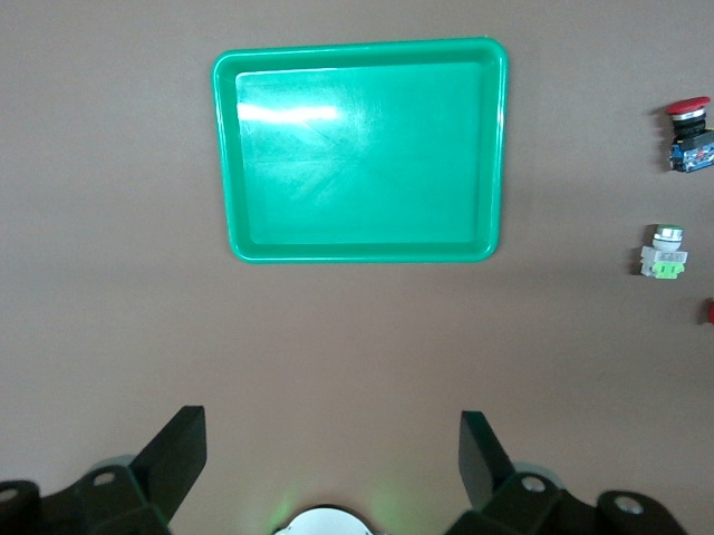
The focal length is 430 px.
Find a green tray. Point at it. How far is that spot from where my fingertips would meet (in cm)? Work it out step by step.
Where the fingertips would meet: at (333, 435), depth ~ 16.4 cm
Green tray: at (364, 149), depth ~ 53.2 cm
Ahead = object depth - fingertip depth = 53.2 - 16.4 = 36.8 cm
Right of the fingertips ~ 1.5 cm
Down from the fingertips ~ -21.3 cm
Straight-line distance = sqrt(ahead**2 + right**2 + down**2) = sqrt(36.8**2 + 1.5**2 + (-21.3)**2) = 42.5 cm
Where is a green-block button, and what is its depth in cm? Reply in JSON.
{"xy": [664, 252], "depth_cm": 51.4}
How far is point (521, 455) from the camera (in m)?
0.641
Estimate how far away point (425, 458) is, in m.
0.656
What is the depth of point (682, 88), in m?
0.486
